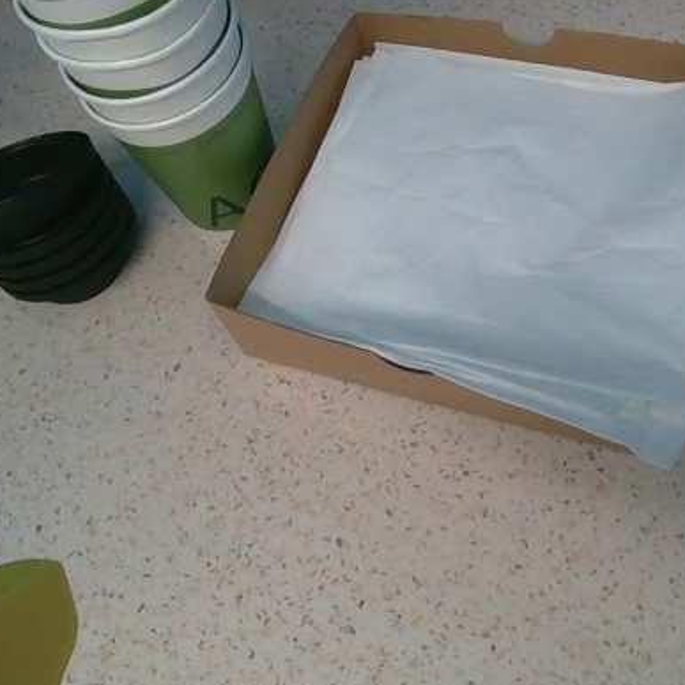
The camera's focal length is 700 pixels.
<question>How much reach is still needed along the approach axis to get level with the cup located at (207, 153)? [centimeters] A rough figure will do. Say it as you would aloud.</question>
<answer>Twenty-nine centimetres</answer>
<question>The cup located at (207, 153), left of the hand or right of it?</question>
<answer>Left</answer>
